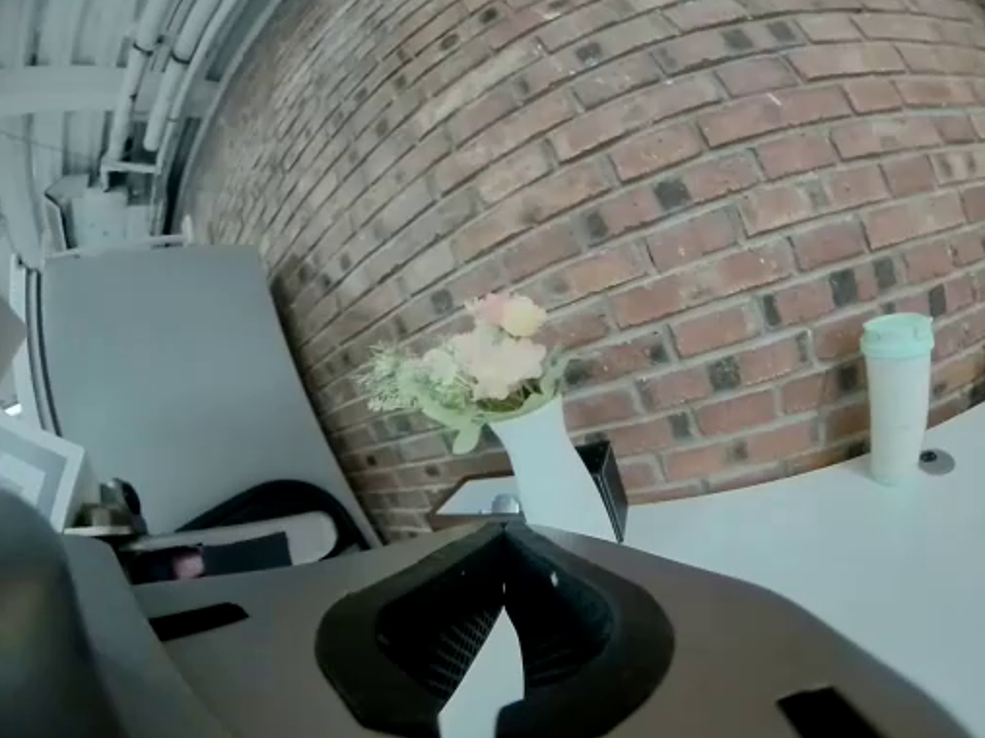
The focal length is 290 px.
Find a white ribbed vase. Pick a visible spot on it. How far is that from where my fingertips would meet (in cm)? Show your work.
Where the fingertips would meet: at (483, 520), depth ≈ 10.7 cm
White ribbed vase: at (558, 494), depth ≈ 28.9 cm
Ahead = object depth − fingertip depth = 28.9 − 10.7 = 18.2 cm
Right of the fingertips ≈ 6.5 cm
Down from the fingertips ≈ 6.3 cm
Total distance = √(ahead² + right² + down²) = √(18.2² + 6.5² + 6.3²) = 20.3 cm
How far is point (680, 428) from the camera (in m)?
0.37
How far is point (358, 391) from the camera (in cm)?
62.6
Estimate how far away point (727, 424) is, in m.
0.34
